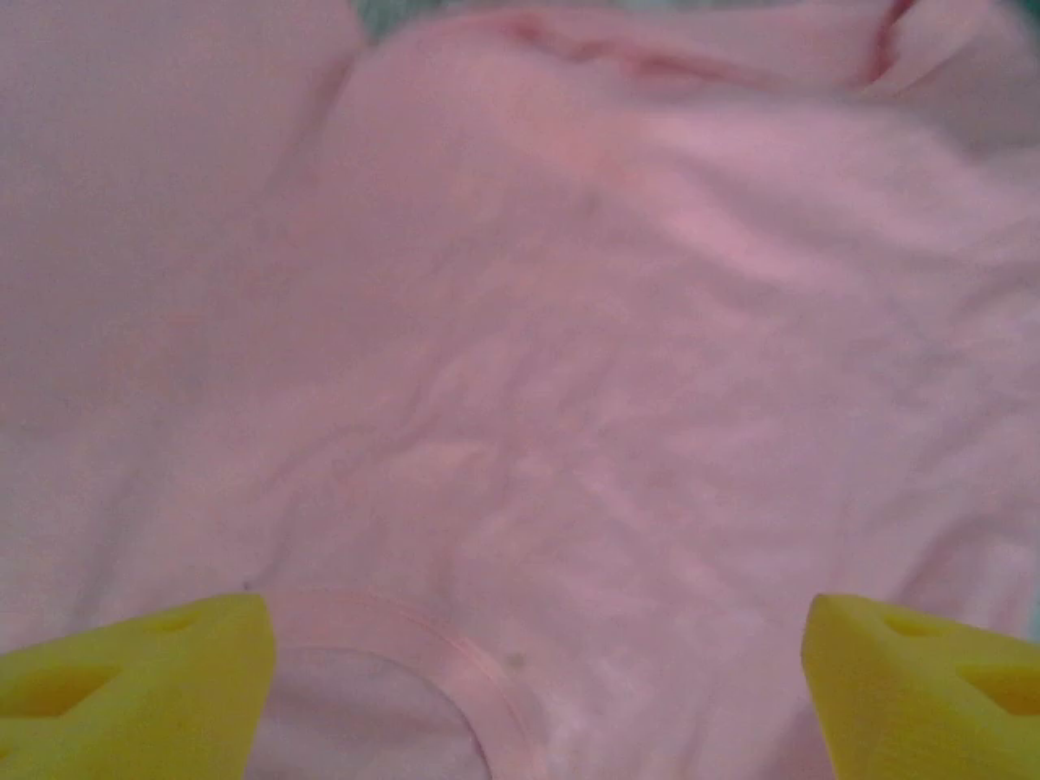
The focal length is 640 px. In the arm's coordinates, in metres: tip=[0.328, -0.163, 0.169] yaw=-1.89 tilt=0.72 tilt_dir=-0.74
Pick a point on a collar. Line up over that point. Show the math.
Collar: at (415, 668)
Where the gripper would land: (399, 565)
Offset right in the picture ≈ 0.007 m
Offset up in the picture ≈ -0.037 m
Picture right, in the arm's axes = (cos(yaw), sin(yaw)) = (cos(-1.89), sin(-1.89)) = (-0.314, -0.949)
Picture up, in the arm's axes = (-sin(yaw), cos(yaw)) = (0.949, -0.314)
Move = offset right × picture right + offset up × picture up = 0.007 × (-0.314, -0.949) + (-0.037) × (0.949, -0.314) = (-0.037, 0.005) m
New position = tip + move = (0.328, -0.163) + (-0.037, 0.005) = (0.291, -0.158) m
Distance to move = √((-0.037)² + 0.005²) = 0.037 m
Lined up already (within 0.02 m)? 0.037 ≥ 0.02, so no
